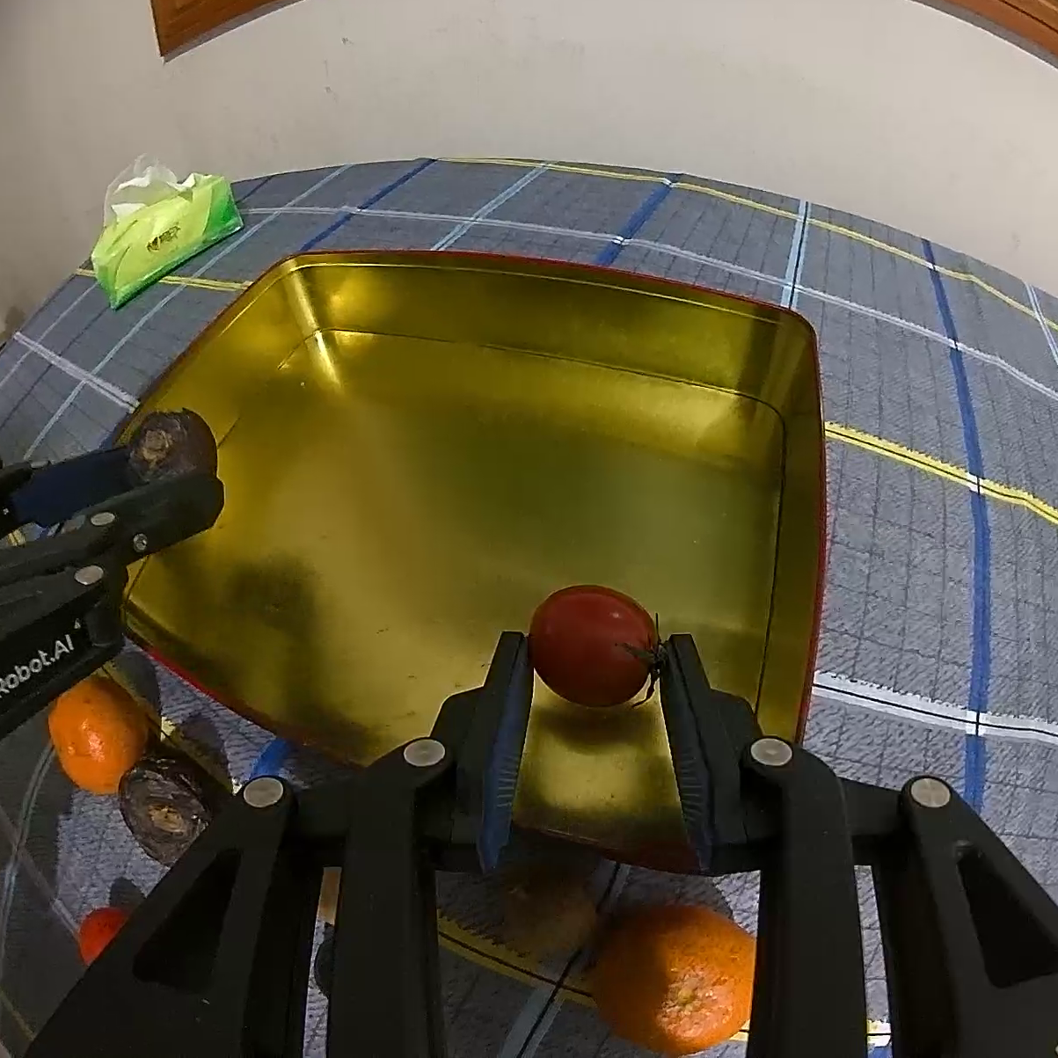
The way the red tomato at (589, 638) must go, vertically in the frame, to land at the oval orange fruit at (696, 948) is down.
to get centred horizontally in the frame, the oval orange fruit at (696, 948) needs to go left.
